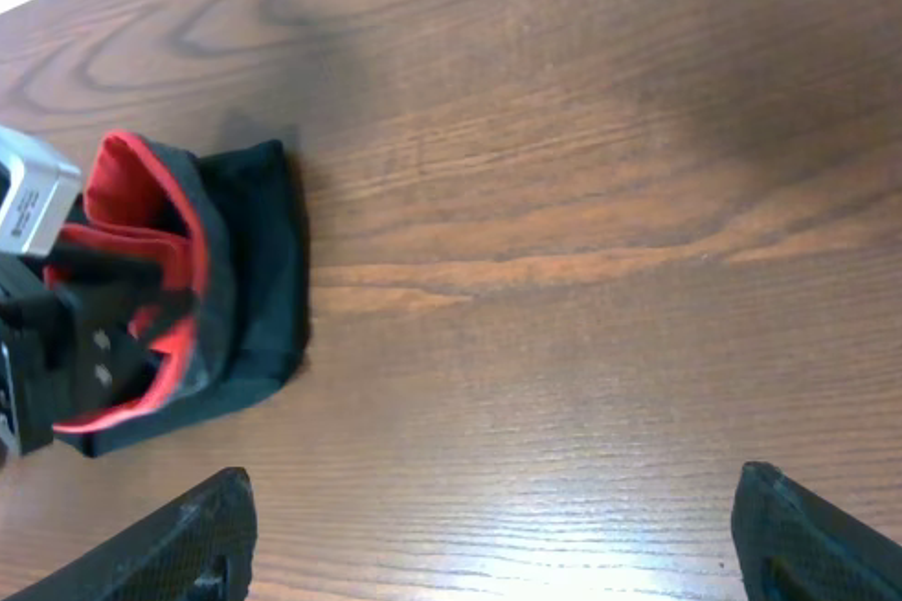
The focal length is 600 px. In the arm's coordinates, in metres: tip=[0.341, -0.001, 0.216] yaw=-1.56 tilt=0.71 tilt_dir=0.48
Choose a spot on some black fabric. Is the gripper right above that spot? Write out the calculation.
Black fabric: pixel (256, 195)
Where the gripper would land: (651, 442)
Error right in the image ≈ -0.250 m
Error up in the image ≈ 0.158 m
Image right, in the arm's axes = (cos(yaw), sin(yaw)) = (cos(-1.56), sin(-1.56)) = (0.011, -1.000)
Image up, in the arm's axes = (-sin(yaw), cos(yaw)) = (1.000, 0.011)
Move = error right * image right + error up * image up = -0.250 * (0.011, -1.000) + 0.158 * (1.000, 0.011) = (0.155, 0.252) m
Goal = tip + move = (0.341, -0.001) + (0.155, 0.252) = (0.496, 0.251) m
Distance to move = sqrt(0.155^2 + 0.252^2) = 0.296 m
Lined up (within 0.02 m)? 0.296 >= 0.02, so no
